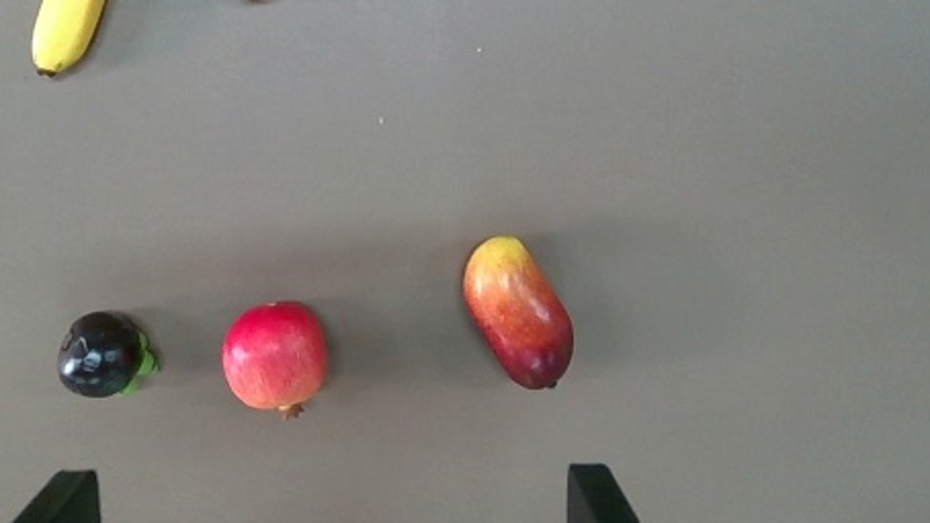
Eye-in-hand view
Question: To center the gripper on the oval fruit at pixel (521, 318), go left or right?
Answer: right

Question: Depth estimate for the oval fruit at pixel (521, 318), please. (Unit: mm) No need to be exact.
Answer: 573 millimetres

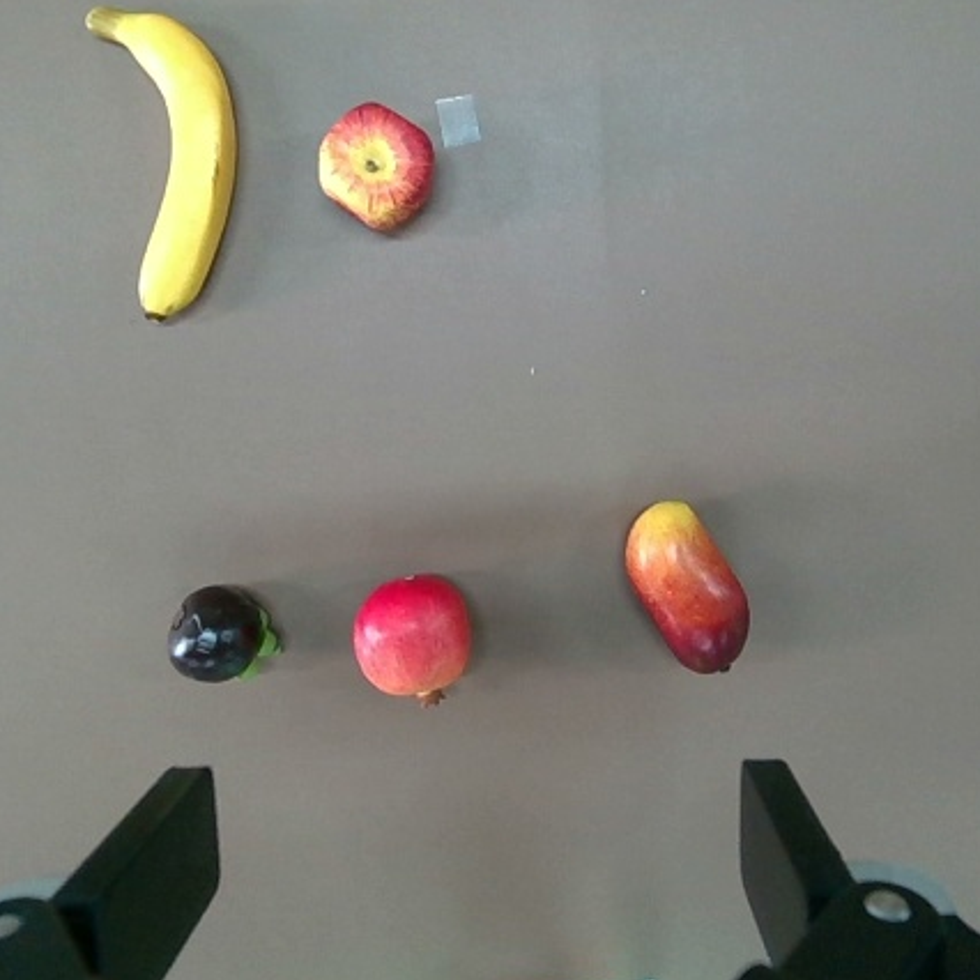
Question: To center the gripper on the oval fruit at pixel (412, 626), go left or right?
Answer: left

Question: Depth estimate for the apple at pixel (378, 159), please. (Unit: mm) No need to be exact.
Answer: 523 millimetres

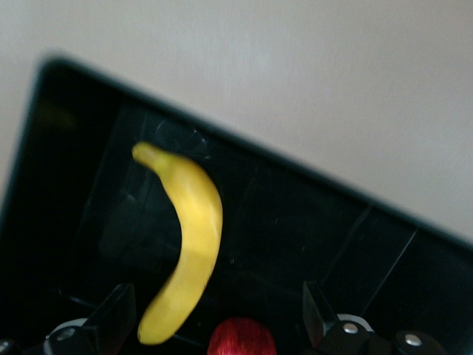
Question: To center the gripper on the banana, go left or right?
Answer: left

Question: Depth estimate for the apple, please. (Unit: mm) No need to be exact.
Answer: 261 millimetres

